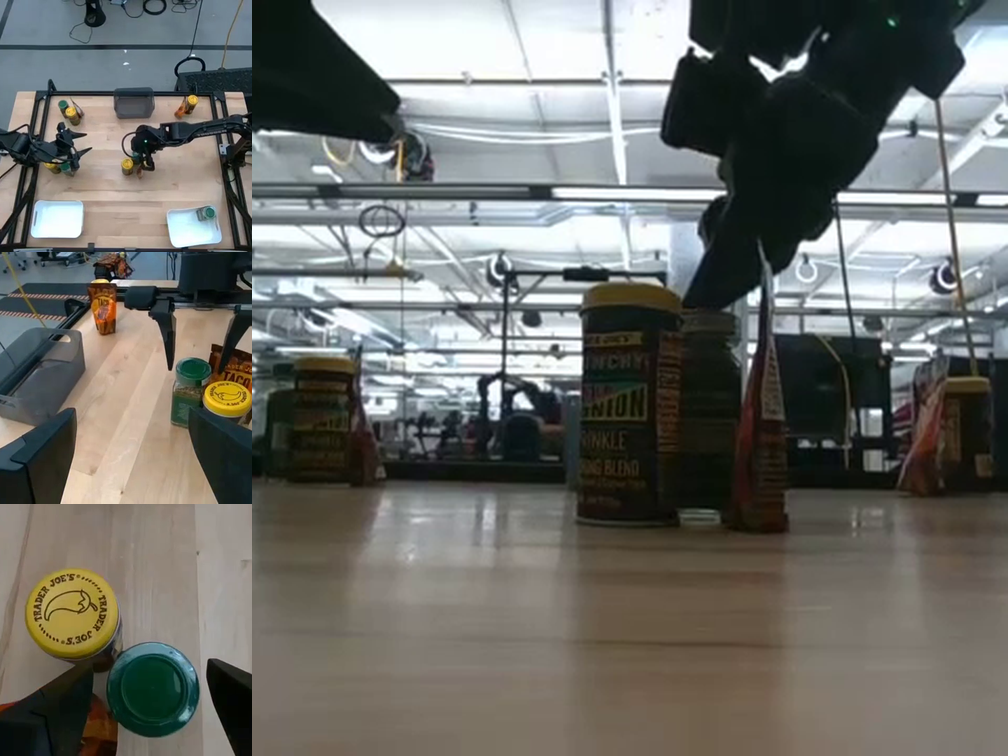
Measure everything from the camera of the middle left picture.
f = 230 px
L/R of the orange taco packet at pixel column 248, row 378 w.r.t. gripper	Right.
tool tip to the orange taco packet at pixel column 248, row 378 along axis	180 mm.
